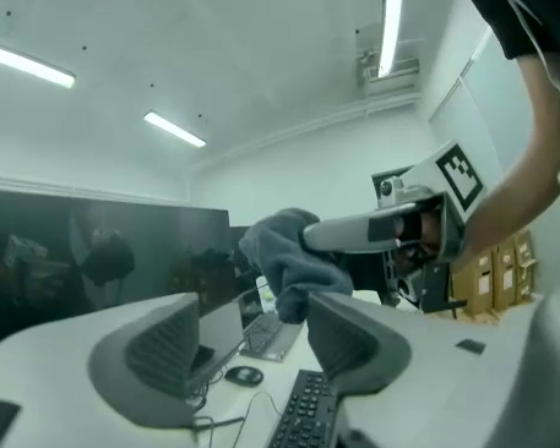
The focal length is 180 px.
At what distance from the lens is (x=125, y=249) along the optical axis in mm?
211

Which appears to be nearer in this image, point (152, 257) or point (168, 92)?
point (152, 257)

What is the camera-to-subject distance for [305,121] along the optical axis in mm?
3334

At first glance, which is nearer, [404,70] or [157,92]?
[157,92]

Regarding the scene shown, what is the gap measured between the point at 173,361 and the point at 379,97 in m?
4.149

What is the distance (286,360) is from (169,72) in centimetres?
304.3

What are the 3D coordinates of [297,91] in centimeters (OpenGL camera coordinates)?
(35.9, 227.7, -274.1)

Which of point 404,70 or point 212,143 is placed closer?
point 404,70

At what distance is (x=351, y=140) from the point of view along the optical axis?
10.593 feet

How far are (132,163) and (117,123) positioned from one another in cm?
82.5

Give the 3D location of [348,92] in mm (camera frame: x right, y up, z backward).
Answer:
(1401, 2483, -3004)

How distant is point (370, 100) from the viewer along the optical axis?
114.01 inches

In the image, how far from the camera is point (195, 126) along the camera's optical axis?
2.881 metres

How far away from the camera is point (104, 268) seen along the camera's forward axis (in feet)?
0.586

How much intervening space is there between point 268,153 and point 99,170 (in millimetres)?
3134

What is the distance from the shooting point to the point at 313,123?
10.680ft

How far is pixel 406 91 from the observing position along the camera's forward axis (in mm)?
2692

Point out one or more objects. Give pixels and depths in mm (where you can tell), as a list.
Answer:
- mouse (242, 375): 470 mm
- keyboard (299, 440)
- cloth (288, 255)
